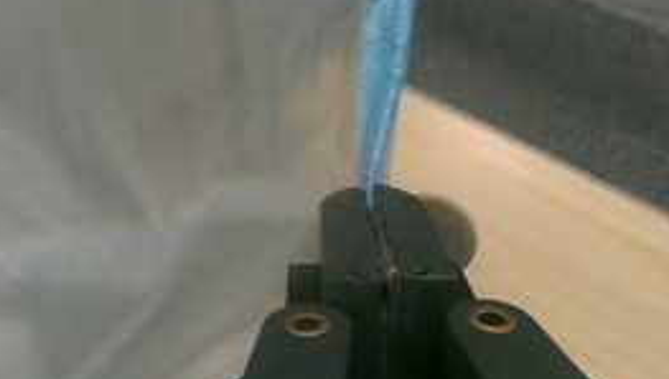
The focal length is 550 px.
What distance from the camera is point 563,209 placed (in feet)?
1.026

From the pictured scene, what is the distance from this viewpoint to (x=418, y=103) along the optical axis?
0.348 meters

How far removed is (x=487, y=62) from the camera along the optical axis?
123.8 centimetres

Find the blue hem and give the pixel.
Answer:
(390, 39)

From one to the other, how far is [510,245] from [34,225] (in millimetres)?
248

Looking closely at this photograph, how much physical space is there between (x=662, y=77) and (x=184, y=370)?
130.2cm

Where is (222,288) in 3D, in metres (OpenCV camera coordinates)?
(-0.057, 0.051, 0.280)

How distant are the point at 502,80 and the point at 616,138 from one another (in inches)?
10.21

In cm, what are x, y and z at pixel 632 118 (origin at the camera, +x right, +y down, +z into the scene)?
(62.1, -14.9, 117.4)

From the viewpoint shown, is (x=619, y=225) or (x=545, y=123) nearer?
(x=619, y=225)

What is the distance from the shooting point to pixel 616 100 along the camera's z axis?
119.7 cm

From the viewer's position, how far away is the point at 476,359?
0.064m

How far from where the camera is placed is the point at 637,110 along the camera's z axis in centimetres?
118.6

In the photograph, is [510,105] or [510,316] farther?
[510,105]

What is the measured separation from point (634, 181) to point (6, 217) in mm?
1110

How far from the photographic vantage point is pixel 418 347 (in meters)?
0.081

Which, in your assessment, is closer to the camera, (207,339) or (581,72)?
(207,339)

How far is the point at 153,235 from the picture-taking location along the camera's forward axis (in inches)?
11.04
